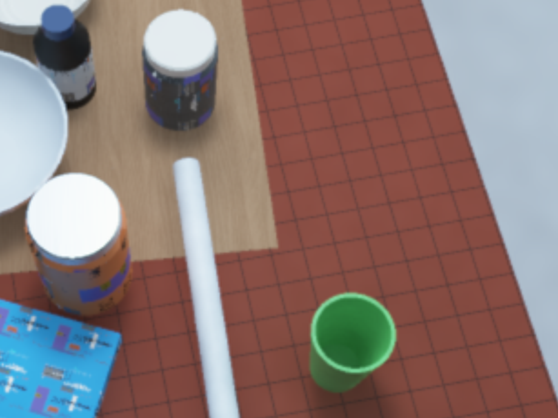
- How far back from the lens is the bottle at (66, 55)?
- ~92.0 cm
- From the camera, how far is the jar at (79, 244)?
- ~79.4 cm
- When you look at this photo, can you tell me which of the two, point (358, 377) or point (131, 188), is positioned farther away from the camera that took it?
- point (131, 188)
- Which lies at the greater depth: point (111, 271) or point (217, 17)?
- point (217, 17)
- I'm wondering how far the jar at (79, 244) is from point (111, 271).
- ~5.3 cm
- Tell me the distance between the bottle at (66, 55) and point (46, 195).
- ~16.9 cm
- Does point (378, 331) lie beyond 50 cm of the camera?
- yep
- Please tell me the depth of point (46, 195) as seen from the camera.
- ~81.0 cm
